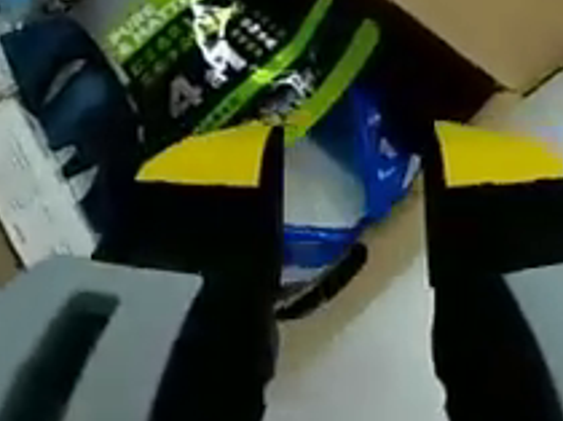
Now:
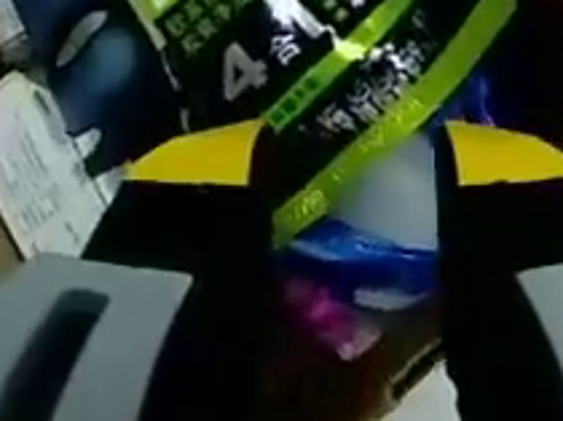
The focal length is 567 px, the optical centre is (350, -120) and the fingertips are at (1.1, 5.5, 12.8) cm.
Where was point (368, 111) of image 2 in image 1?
[275, 119]
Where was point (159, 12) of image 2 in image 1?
[125, 58]
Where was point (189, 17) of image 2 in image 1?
[147, 60]
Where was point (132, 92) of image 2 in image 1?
[102, 116]
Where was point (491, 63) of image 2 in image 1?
[363, 81]
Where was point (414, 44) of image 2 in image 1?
[309, 70]
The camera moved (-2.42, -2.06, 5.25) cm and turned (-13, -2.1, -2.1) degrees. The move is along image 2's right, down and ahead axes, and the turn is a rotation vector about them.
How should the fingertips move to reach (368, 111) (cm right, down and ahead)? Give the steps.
Match in image 1: (275, 119)
Lens distortion: large, but it has little effect on this depth
Corrected for the turn = (275, 119) rotated by (13, 2.1, 2.1) degrees = (294, -24)
Shift in y = -24 - 111 = -135 px
Pixels from centre = -24 - (-120) = 96 px
Depth = (focal length × move down - pixels from centre × move ahead) / shift = (567 × (-2.06) - 96 × 5.25) / (-135) = (-1168.02 - 504) / (-135) = -1672.02 / (-135) = 12.4 cm
Right of the camera ≈ 0.4 cm
Down from the camera ≈ 5.4 cm
From the fingertips = (right, down, depth) - fingertips = (0.4, 5.4, 12.4) - (1.1, 5.5, 12.8) = (-0.7, -0.1, -0.4) cm
Is that point where the fingertips would close? yes
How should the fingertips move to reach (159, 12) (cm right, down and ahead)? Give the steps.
Match in image 1: (125, 58)
Lens distortion: too large to triangulate
Depth ≈ 16.1 cm
Right of the camera ≈ -5.8 cm
Down from the camera ≈ 4.0 cm
From the fingertips = (right, down, depth) - fingertips = (-5.8, 4.0, 16.1) - (1.1, 5.5, 12.8) = (-6.9, -1.5, 3.3) cm
Is that point where the fingertips would close? no
